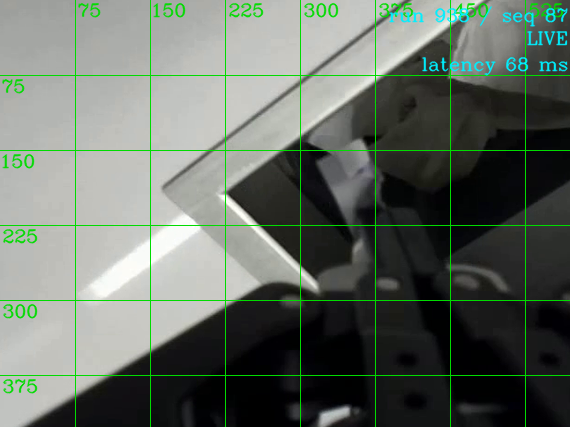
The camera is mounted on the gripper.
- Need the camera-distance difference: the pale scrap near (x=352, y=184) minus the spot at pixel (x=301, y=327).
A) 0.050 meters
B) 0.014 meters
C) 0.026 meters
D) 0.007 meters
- A
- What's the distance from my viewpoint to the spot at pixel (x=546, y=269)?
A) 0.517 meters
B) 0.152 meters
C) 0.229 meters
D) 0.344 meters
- D
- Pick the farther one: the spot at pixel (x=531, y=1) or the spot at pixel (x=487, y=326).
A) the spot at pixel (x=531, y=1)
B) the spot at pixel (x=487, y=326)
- A
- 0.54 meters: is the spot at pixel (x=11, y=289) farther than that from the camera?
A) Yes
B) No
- B
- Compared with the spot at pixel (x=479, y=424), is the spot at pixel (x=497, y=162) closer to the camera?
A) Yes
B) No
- B
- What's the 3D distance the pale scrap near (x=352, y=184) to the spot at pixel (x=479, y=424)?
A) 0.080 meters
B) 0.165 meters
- A
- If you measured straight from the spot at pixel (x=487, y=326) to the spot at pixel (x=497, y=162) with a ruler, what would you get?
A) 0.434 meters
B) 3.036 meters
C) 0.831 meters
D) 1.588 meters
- A
